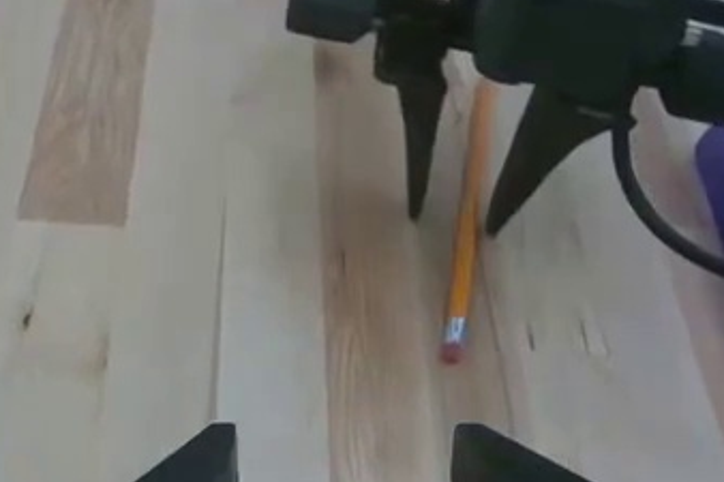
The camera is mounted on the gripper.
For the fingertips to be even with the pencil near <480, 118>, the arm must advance 29.3 centimetres.
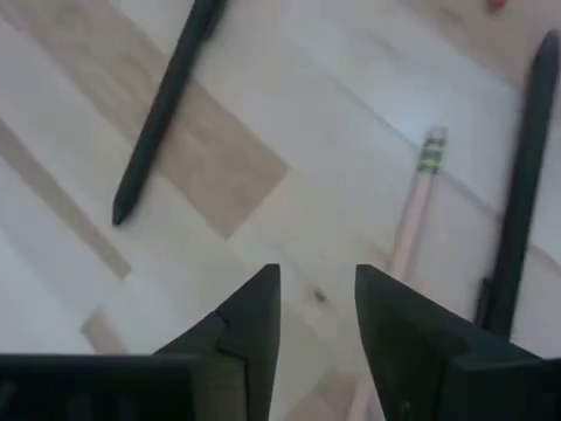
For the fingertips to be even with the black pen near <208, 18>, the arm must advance 11.0 centimetres.
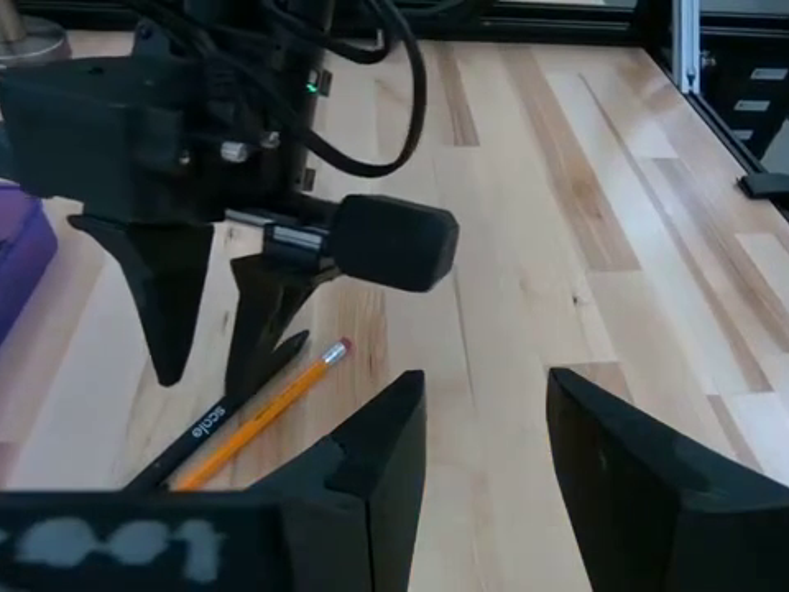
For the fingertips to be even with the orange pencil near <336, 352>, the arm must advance 17.2 centimetres.
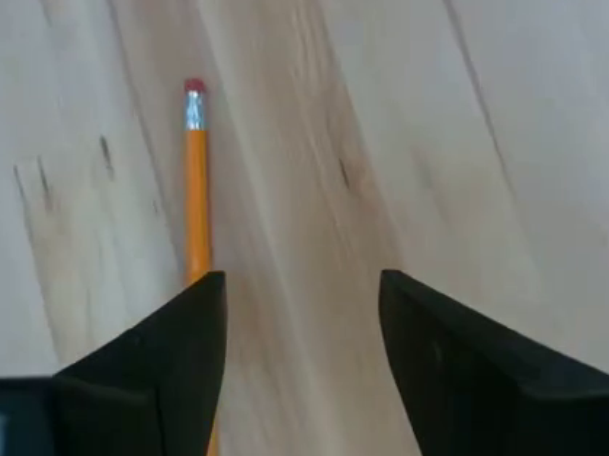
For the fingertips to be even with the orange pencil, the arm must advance 8.5 centimetres.
